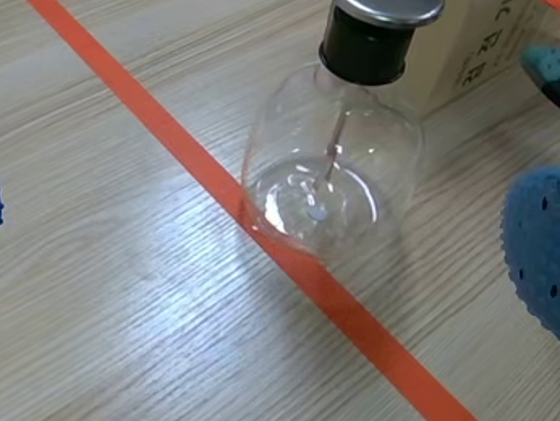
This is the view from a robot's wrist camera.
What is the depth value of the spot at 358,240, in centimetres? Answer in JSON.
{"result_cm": 36.6}
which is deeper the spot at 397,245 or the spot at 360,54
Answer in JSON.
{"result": "spot at 397,245"}
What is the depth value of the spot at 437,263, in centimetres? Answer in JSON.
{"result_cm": 37.9}
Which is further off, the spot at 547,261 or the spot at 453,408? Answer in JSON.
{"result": "spot at 453,408"}
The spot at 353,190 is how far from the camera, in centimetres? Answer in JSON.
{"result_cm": 33.5}
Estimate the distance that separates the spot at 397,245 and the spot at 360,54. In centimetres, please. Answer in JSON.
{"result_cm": 13.9}
